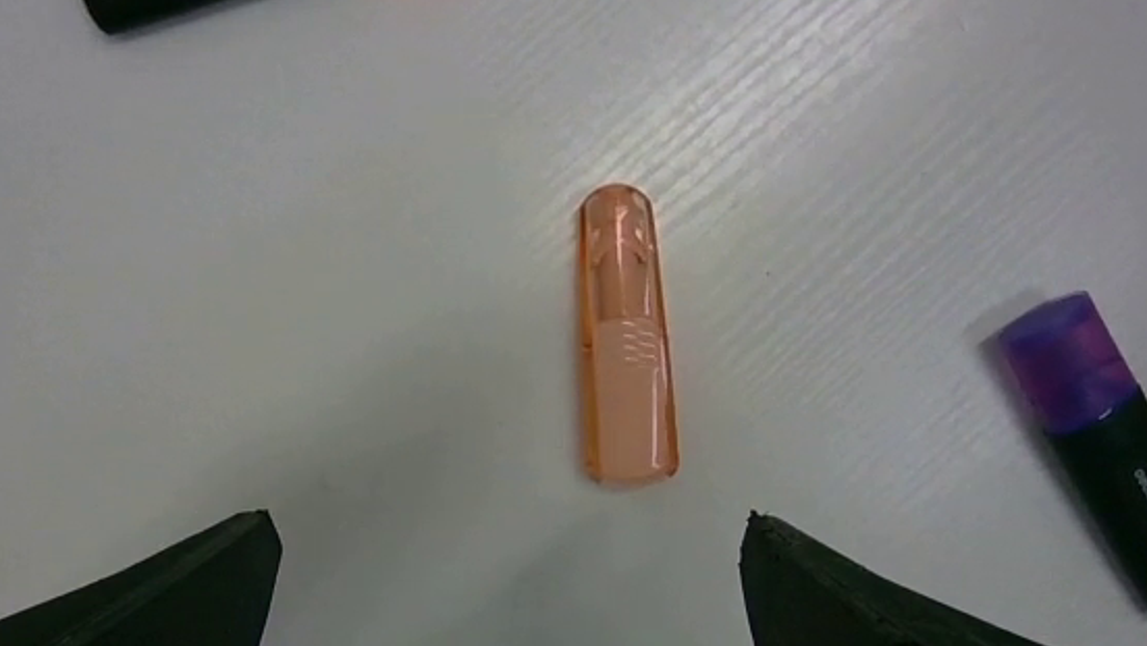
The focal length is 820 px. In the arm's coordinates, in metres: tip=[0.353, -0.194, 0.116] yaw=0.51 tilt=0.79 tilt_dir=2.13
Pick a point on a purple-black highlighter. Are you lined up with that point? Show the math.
Purple-black highlighter: at (1106, 453)
Where the gripper would land, going straight down: (530, 465)
Gap right in the image ≈ 0.164 m
Gap up in the image ≈ 0.004 m
Image right, in the arm's axes = (cos(yaw), sin(yaw)) = (cos(0.51), sin(0.51)) = (0.873, 0.488)
Image up, in the arm's axes = (-sin(yaw), cos(yaw)) = (-0.488, 0.873)
Move = gap right · image right + gap up · image up = 0.164 · (0.873, 0.488) + 0.004 · (-0.488, 0.873) = (0.141, 0.084) m
New position = tip + move = (0.353, -0.194) + (0.141, 0.084) = (0.494, -0.110) m
Distance to move = √(0.141² + 0.084²) = 0.164 m
Lined up (within 0.02 m)? 0.164 ≥ 0.02, so no
